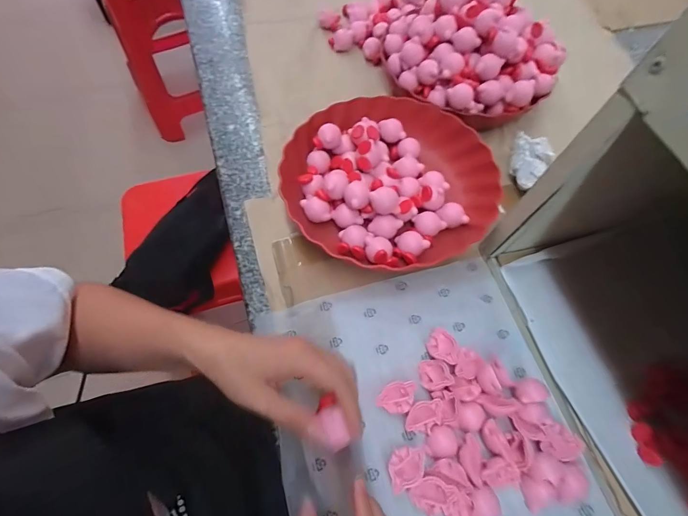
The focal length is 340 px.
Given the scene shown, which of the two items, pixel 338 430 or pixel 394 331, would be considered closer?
pixel 338 430

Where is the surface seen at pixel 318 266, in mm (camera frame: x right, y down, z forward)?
(-28, 9, 377)

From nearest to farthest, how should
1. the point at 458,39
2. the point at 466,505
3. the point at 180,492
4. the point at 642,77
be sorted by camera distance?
the point at 642,77 → the point at 466,505 → the point at 180,492 → the point at 458,39

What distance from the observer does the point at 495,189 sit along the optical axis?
1.266ft

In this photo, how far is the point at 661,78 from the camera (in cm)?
18.0

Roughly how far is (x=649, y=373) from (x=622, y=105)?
10.32 inches

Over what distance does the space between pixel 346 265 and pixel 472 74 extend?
0.964ft

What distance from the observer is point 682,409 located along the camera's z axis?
0.992ft

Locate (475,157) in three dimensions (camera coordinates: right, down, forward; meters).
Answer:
(0.161, -0.124, 0.417)

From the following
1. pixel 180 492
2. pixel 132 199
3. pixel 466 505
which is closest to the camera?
pixel 466 505

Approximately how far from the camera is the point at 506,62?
0.433m

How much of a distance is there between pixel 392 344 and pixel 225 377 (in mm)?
163

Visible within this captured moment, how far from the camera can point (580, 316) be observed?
344 mm

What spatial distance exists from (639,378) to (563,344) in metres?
0.070

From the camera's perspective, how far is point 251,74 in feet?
1.697

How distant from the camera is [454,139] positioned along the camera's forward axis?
0.434 meters

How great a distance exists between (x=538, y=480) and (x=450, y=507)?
7.8cm

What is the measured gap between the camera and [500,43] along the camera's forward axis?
1.365ft

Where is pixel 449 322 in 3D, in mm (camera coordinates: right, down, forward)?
(108, 67, 349)

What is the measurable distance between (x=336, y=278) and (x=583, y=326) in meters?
0.255

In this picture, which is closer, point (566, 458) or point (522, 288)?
point (566, 458)

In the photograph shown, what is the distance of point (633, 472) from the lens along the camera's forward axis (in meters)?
0.290
